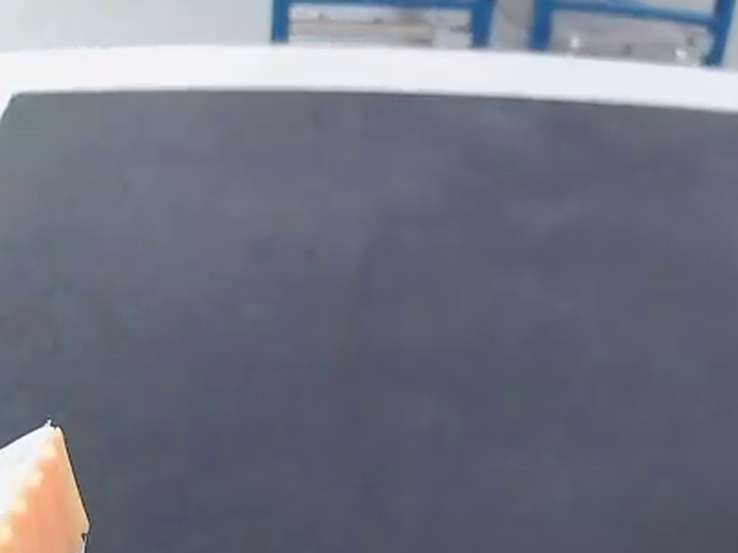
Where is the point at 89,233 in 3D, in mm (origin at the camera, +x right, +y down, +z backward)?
(-198, -31, -669)

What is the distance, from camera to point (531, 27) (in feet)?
10.68

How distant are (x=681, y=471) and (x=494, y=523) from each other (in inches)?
4.53

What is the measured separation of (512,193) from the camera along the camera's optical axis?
0.77 metres

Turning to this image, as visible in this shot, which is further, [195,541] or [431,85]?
[431,85]

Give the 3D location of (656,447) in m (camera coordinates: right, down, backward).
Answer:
(0.157, 0.094, -0.523)

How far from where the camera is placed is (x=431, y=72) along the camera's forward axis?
3.273 feet

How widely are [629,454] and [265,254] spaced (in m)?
0.28

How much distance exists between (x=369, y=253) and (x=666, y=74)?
0.57 metres

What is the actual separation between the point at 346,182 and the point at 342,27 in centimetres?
261.1

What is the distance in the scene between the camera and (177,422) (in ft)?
1.68

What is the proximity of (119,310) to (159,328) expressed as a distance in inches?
1.29

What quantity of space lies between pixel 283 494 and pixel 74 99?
21.21 inches

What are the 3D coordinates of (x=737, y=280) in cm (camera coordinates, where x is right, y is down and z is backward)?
(26.7, 0.2, -68.7)

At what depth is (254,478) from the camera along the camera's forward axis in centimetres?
48.1

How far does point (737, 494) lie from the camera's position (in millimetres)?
491

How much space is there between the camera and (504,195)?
76.8cm

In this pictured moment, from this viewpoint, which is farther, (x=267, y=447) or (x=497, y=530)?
(x=267, y=447)

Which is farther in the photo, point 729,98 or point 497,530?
point 729,98

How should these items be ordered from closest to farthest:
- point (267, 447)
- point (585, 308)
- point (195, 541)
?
1. point (195, 541)
2. point (267, 447)
3. point (585, 308)

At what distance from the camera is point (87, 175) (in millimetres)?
745

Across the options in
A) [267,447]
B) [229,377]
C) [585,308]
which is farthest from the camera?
[585,308]

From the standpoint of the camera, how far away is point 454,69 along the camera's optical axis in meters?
1.01
